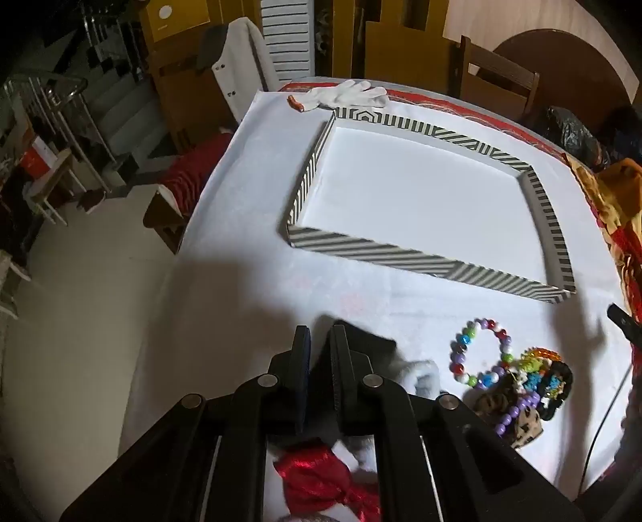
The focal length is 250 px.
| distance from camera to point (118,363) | 873 mm |
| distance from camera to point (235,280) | 216 mm |
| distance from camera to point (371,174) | 263 mm |
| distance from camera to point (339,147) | 286 mm |
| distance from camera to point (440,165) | 269 mm |
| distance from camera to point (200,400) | 65 mm |
